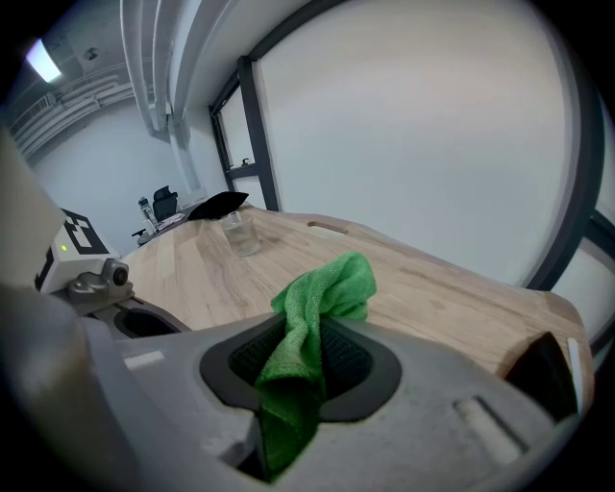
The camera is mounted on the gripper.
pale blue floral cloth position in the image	Not in this picture.
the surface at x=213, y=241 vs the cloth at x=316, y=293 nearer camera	cloth at x=316, y=293
